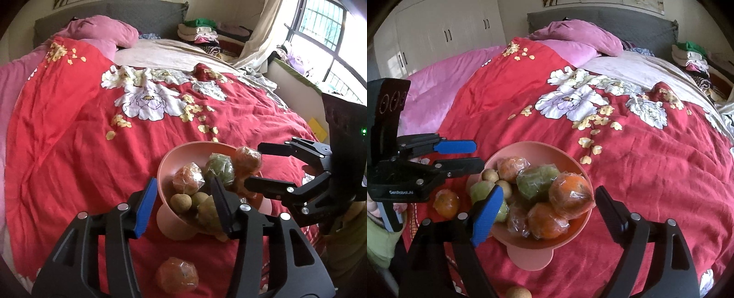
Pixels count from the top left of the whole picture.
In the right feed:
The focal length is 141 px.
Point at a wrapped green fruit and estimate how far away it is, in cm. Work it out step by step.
Location: (534, 183)
Endpoints: (519, 190), (556, 167)
Size in pixels = sqrt((556 - 519)^2 + (190 - 167)^2) = 44 px
Actual size: about 4.9 cm
Depth = focal length * actual size / size in pixels = 141 * 4.9 / 44 = 15.7 cm
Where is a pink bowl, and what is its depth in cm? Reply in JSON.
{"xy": [527, 147], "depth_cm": 20.3}
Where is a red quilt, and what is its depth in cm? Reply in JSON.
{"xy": [642, 165], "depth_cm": 16.0}
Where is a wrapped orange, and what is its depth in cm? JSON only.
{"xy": [571, 195], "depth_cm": 11.4}
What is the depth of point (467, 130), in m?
0.280
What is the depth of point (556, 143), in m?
0.218
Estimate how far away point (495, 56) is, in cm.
33.9
